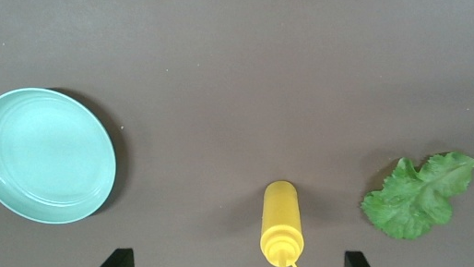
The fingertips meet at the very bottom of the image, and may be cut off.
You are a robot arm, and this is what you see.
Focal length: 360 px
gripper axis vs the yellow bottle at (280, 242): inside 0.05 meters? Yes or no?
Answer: No
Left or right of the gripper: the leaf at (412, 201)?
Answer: Hmm, right.
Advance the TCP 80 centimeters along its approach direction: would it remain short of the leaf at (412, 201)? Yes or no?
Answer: No
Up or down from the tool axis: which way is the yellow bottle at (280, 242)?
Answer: Move the gripper down.
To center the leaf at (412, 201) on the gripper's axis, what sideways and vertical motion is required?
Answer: You'd move 22.3 centimeters to the right and 8.4 centimeters down.
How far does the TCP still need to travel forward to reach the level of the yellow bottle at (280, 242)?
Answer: About 20.2 centimeters along the axis.
